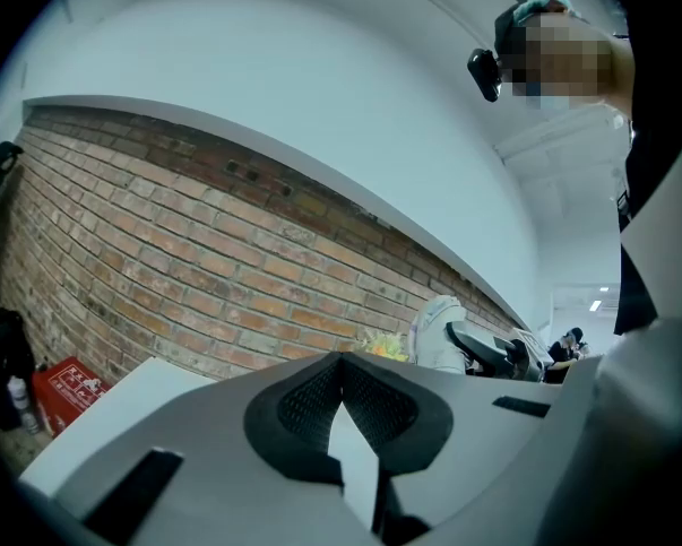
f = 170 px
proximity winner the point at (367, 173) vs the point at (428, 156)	point at (367, 173)
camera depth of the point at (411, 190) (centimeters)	51.9
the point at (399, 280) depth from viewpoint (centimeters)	66.7
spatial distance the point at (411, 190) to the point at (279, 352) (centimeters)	67.0
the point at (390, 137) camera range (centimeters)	49.3
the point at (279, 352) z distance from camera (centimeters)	47.6
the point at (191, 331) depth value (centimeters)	37.6
